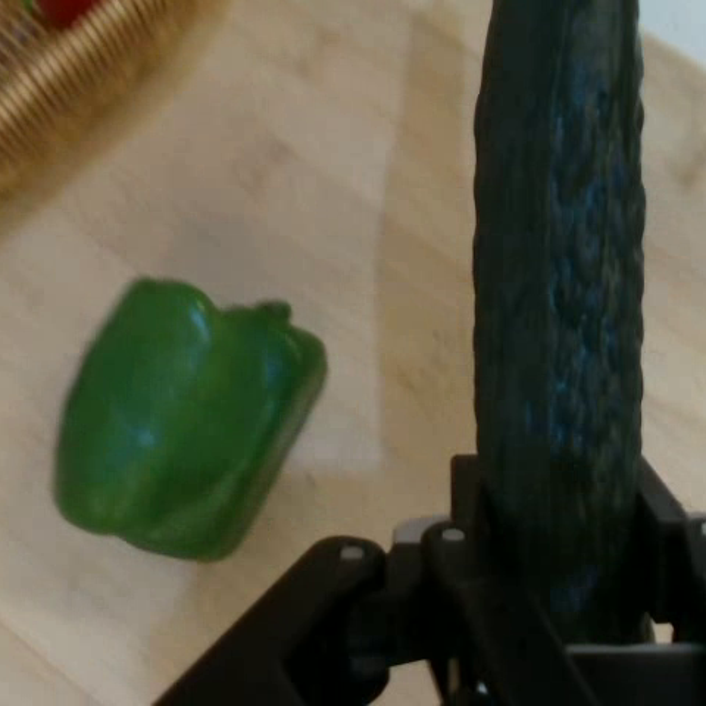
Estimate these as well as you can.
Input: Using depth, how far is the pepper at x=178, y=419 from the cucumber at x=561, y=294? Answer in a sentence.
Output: As the crow flies, the pepper at x=178, y=419 to the cucumber at x=561, y=294 is 14.3 centimeters.
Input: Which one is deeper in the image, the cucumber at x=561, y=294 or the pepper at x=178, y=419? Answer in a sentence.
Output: Of the pepper at x=178, y=419 and the cucumber at x=561, y=294, the one farther from the camera is the pepper.
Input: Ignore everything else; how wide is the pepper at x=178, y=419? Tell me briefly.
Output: Width-wise, the pepper at x=178, y=419 comes in at 6.8 centimeters.
